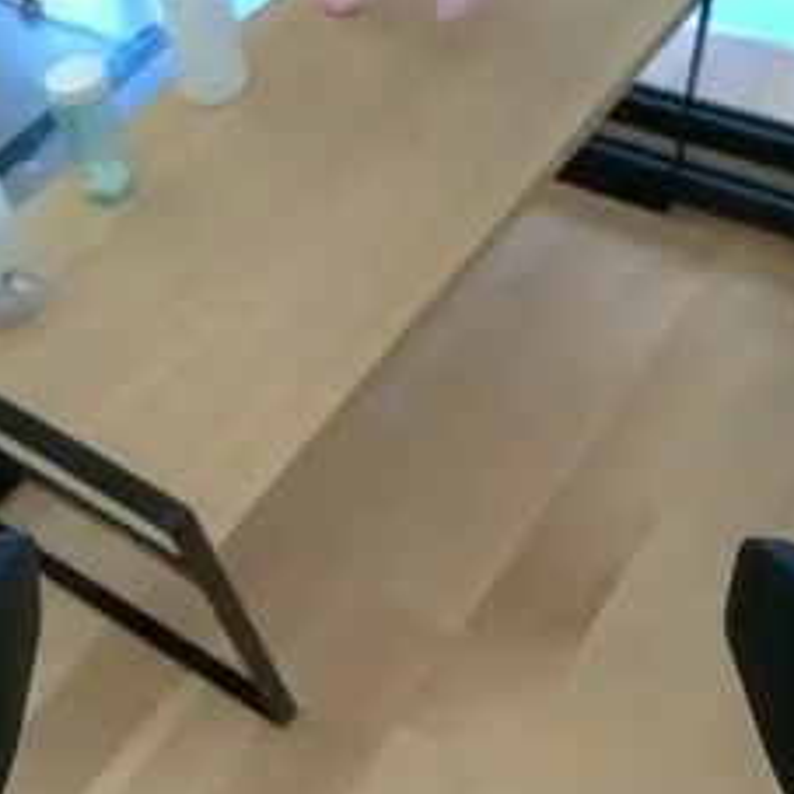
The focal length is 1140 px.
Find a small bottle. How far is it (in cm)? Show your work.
Pixel: (78, 89)
Edges: (70, 58), (111, 202)
Size in the image = √((111 - 70)² + (202 - 58)²) = 150 px
Real size ≈ 6.7 cm
Depth = focal length × real size / size in the image = 1140 × 6.7 / 150 = 50.9 cm
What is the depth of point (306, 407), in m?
0.42
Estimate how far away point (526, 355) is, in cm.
61.1
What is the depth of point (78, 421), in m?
0.43
